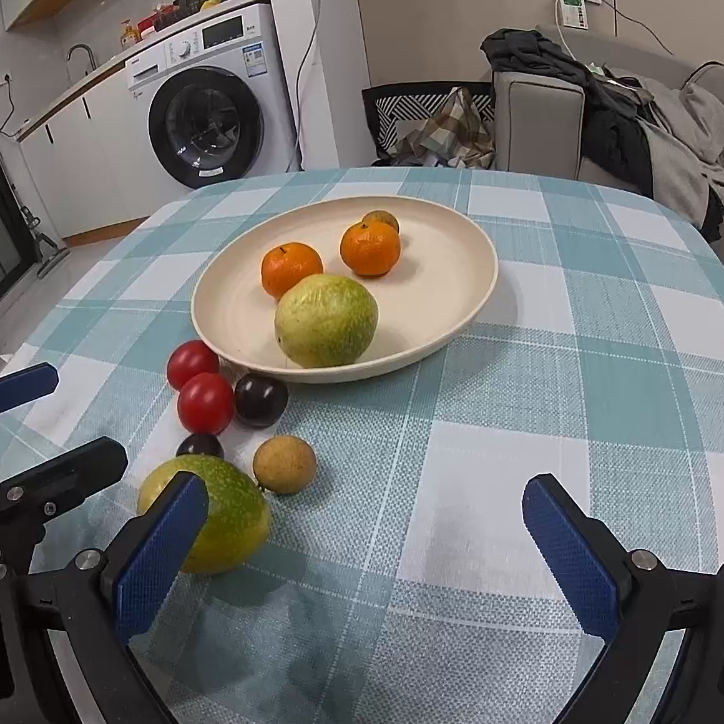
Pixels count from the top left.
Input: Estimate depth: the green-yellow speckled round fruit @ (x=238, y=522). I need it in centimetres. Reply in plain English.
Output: The z-distance from the camera to the green-yellow speckled round fruit @ (x=238, y=522) is 11.7 centimetres.
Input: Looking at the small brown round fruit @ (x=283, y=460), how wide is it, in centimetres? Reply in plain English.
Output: The small brown round fruit @ (x=283, y=460) measures 2.6 centimetres across.
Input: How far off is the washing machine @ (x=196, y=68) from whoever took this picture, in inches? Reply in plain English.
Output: From where the picture was taken, the washing machine @ (x=196, y=68) is about 31.2 inches away.
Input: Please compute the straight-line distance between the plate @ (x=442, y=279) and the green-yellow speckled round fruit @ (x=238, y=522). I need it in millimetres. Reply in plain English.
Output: The vector from the plate @ (x=442, y=279) to the green-yellow speckled round fruit @ (x=238, y=522) has a length of 188 millimetres.
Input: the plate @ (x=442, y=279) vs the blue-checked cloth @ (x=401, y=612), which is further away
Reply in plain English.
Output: Depth comparison of the plate @ (x=442, y=279) and the blue-checked cloth @ (x=401, y=612): the farther is the plate.
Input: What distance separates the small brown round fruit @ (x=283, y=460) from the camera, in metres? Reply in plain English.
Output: Looking through the camera, the small brown round fruit @ (x=283, y=460) is about 0.145 metres away.
